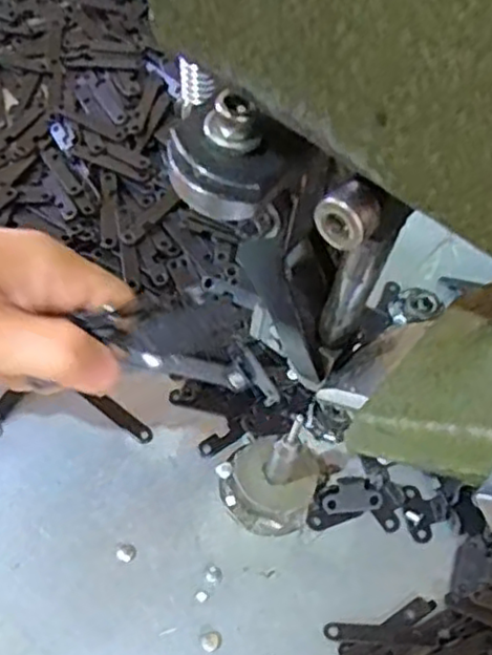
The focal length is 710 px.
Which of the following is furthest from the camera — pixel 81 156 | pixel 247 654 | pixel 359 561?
pixel 81 156

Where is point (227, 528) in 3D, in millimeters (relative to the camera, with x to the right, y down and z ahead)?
(-9, 96, 327)

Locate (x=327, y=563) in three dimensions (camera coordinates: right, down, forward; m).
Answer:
(0.039, 0.111, 0.325)

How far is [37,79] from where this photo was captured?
0.47 meters

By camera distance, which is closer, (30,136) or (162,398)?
(162,398)

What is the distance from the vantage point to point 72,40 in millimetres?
489

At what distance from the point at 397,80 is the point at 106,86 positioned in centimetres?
38.4

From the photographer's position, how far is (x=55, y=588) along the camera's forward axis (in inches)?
12.01

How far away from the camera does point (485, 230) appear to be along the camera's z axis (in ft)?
0.39

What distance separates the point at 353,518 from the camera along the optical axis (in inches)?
13.23

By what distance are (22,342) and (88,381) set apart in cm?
2.8

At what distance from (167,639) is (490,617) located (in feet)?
0.48

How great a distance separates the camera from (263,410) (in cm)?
35.3

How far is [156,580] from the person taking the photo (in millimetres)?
310

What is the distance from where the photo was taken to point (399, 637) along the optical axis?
303mm

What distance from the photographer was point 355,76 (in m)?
0.12

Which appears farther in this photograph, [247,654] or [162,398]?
[162,398]

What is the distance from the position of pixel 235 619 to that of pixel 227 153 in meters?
0.22

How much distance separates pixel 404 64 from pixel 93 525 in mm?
265

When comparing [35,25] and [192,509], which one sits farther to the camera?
[35,25]

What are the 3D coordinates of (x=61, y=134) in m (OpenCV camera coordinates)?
(-0.108, -0.108, 0.442)

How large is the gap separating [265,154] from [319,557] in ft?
0.71

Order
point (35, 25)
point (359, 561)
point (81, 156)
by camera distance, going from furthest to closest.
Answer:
1. point (35, 25)
2. point (81, 156)
3. point (359, 561)
